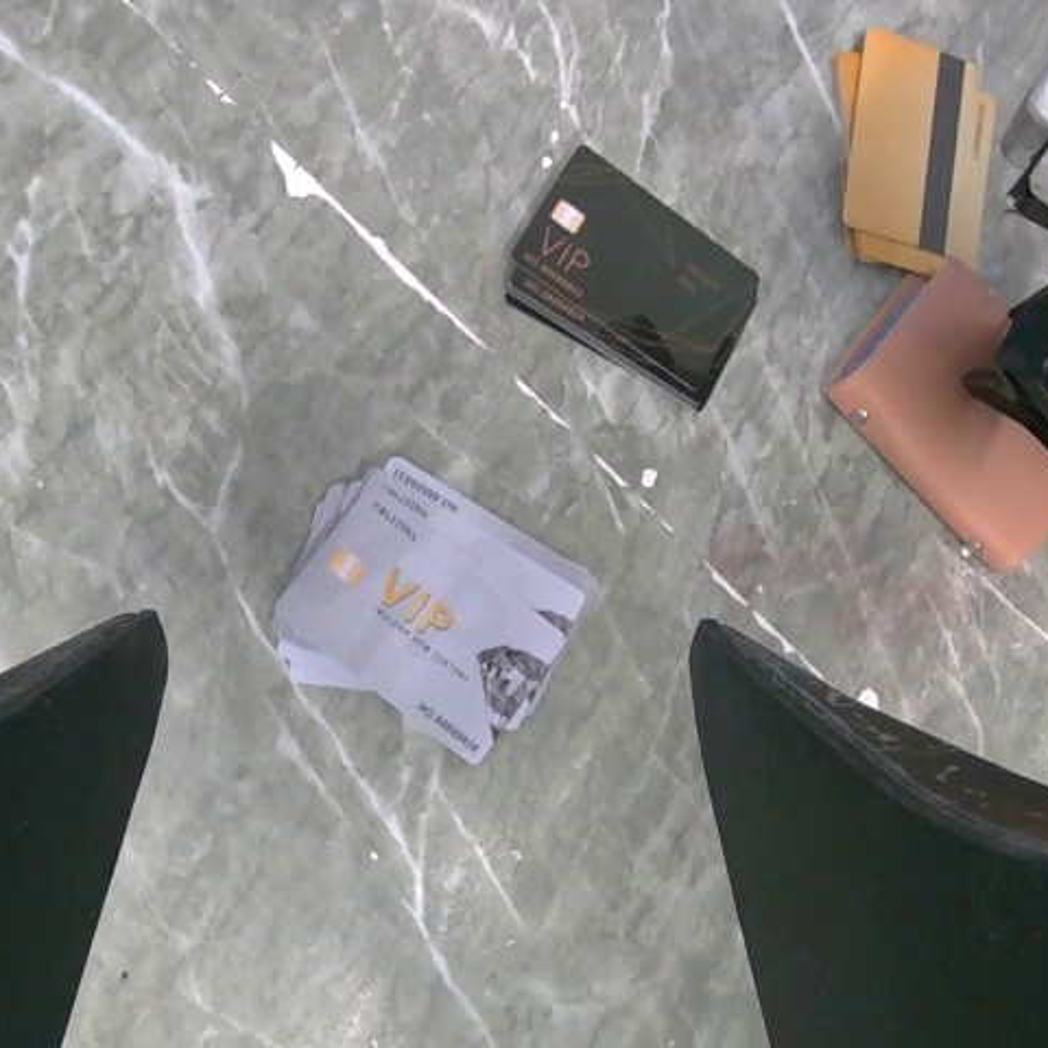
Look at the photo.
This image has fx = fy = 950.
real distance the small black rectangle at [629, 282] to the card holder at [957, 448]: 14.4 cm
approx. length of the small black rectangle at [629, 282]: 9.0 cm
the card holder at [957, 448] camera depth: 36.1 cm
